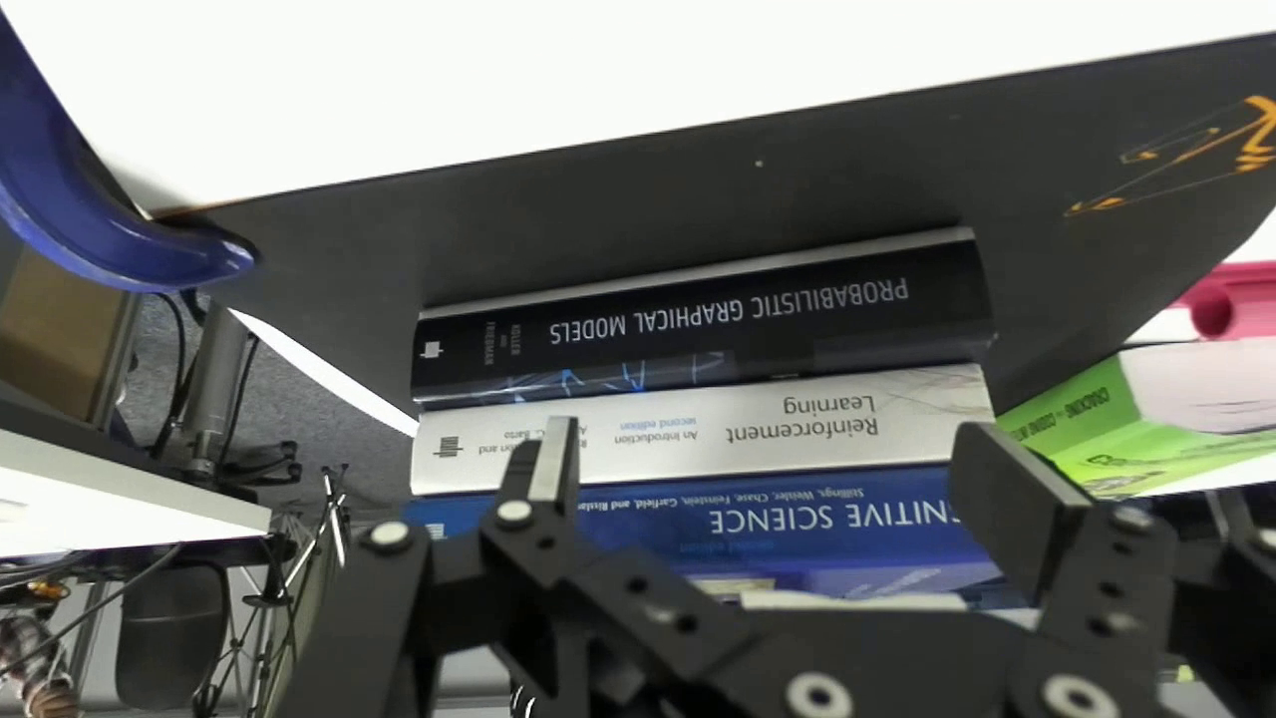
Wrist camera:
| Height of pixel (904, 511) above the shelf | 10 cm. |
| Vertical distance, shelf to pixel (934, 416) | 7 cm. |
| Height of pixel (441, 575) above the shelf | 14 cm. |
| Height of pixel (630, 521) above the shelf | 10 cm. |
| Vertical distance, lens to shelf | 16 cm. |
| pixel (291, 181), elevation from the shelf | 0 cm. |
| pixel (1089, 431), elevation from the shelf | 3 cm. |
